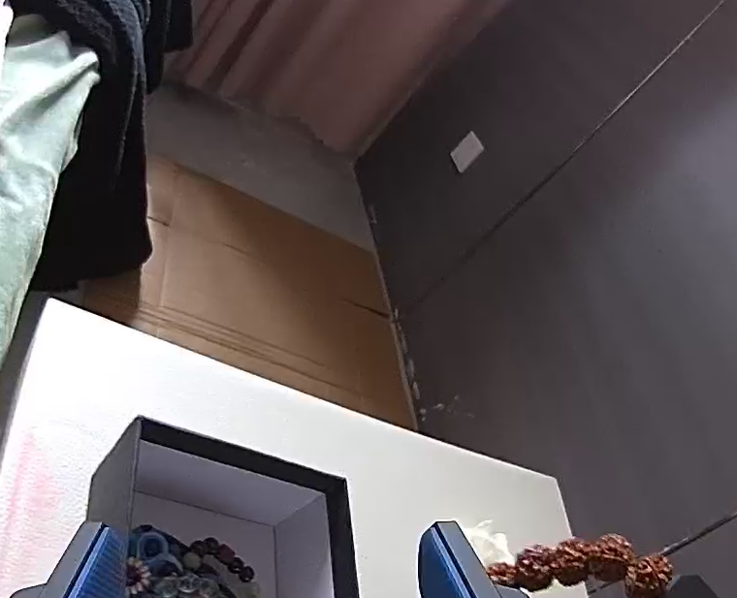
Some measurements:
Query: Which is nearer in depth, the spot at pixel (497, 66) or the spot at pixel (543, 267)?
[A] the spot at pixel (497, 66) [B] the spot at pixel (543, 267)
Result: B
Query: Estimate the camera's range to the spot at pixel (2, 568).
[A] 182 mm [B] 93 mm
Result: A
Query: Am I right that the spot at pixel (563, 319) is closer to the camera than the spot at pixel (372, 224), or not?
[A] Yes [B] No
Result: A
Query: What is the Euclidean distance between the spot at pixel (372, 224) and the spot at pixel (543, 267)?
[A] 639 mm [B] 314 mm
Result: A
Query: Estimate depth: the spot at pixel (661, 9).
[A] 498 mm [B] 1023 mm
Result: B
Query: How far into the scene is the spot at pixel (292, 477), counting from the camera?
[A] 126 mm [B] 251 mm
Result: B
Query: Judging from the image, how far is the spot at pixel (661, 9) from the spot at pixel (2, 568)?
[A] 1338 mm [B] 637 mm
Result: A
